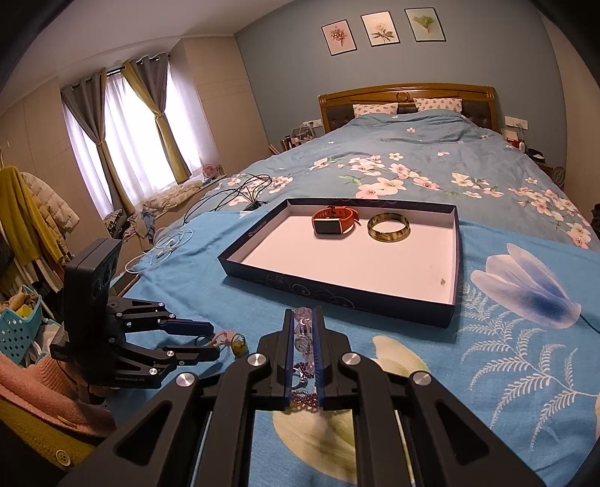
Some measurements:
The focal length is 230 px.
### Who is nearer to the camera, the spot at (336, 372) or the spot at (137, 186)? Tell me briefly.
The spot at (336, 372), it seems.

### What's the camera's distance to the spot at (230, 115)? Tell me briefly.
Looks like 2.3 meters.

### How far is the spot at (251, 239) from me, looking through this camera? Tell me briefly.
I'd say 0.4 meters.

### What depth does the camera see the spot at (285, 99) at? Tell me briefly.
I'd say 2.3 meters.

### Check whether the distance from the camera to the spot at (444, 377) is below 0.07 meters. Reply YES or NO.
NO

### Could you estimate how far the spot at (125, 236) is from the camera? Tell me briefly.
Around 1.6 meters.

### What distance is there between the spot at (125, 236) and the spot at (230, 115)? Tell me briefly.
I get 1.8 meters.

